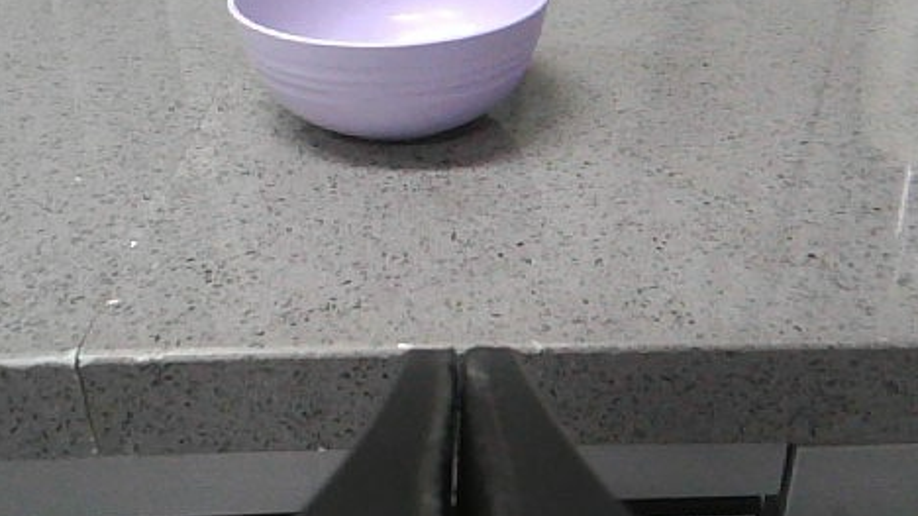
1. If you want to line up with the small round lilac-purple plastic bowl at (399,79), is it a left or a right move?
left
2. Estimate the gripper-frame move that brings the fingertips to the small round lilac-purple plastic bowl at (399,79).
Left by 2.0 centimetres; down by 2.4 centimetres; forward by 24.9 centimetres.
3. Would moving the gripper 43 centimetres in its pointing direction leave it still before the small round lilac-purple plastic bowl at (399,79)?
No.
